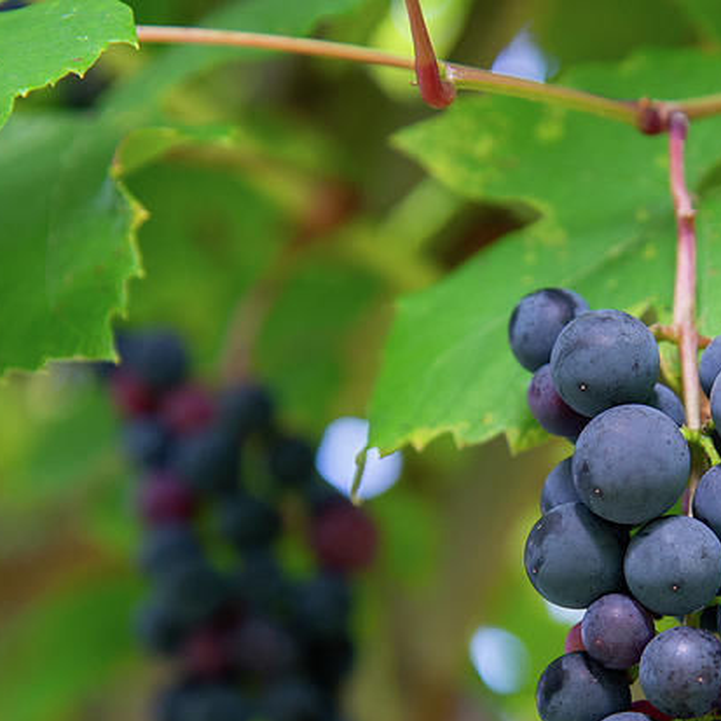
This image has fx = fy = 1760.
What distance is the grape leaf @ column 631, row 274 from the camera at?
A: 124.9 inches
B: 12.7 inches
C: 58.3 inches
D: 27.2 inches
B
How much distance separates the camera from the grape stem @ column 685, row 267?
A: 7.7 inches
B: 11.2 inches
B
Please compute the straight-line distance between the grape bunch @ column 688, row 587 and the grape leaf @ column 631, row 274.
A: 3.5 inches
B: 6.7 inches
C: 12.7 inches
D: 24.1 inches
A
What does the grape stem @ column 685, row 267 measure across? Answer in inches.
0.1 inches.
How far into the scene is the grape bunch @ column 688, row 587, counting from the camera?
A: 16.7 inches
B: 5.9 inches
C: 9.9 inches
C
